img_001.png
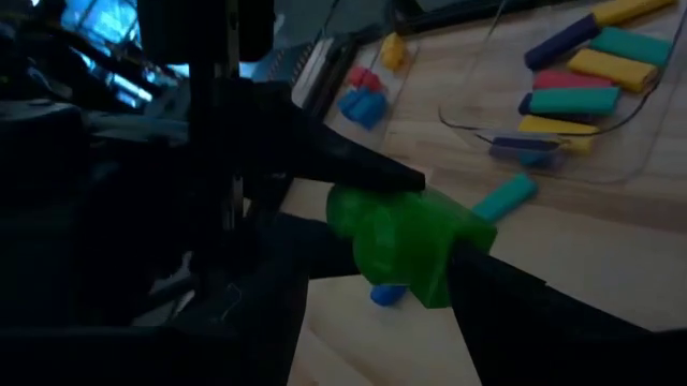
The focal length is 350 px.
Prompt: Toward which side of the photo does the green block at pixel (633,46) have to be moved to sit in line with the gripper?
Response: left

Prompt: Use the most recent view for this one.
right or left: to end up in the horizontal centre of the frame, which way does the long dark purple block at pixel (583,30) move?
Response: left

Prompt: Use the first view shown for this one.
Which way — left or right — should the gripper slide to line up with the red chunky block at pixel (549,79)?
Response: right

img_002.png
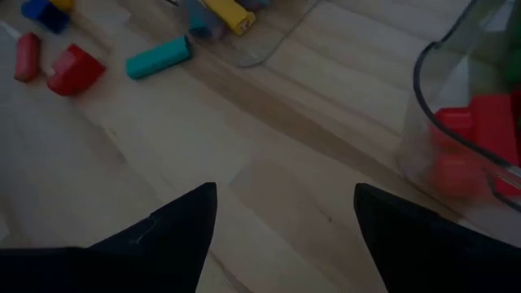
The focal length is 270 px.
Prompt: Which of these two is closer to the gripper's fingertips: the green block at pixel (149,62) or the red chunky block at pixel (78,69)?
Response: green block

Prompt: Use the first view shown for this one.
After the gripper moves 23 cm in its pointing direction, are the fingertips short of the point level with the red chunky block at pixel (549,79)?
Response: yes

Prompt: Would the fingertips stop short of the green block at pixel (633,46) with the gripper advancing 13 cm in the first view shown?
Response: yes

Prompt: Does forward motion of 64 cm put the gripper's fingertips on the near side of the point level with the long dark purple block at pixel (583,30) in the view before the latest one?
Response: no

